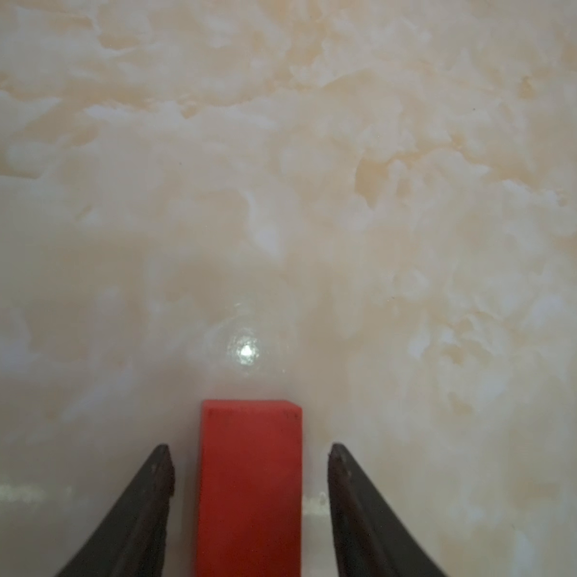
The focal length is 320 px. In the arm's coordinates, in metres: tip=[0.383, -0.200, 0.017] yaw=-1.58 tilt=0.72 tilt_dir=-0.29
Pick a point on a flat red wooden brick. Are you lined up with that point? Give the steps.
Flat red wooden brick: pixel (250, 499)
Where the gripper would land if lowered vertically: (251, 464)
Gap right in the picture ≈ -0.003 m
Gap up in the picture ≈ -0.003 m
Picture right, in the arm's axes = (cos(yaw), sin(yaw)) = (cos(-1.58), sin(-1.58)) = (-0.009, -1.000)
Picture up, in the arm's axes = (-sin(yaw), cos(yaw)) = (1.000, -0.009)
Move = gap right · picture right + gap up · picture up = -0.003 · (-0.009, -1.000) + (-0.003) · (1.000, -0.009) = (-0.003, 0.003) m
Target = tip + move = (0.383, -0.200) + (-0.003, 0.003) = (0.380, -0.197) m
Distance to move = √((-0.003)² + 0.003²) = 0.004 m
Lined up (within 0.02 m)? 0.004 < 0.02, so yes
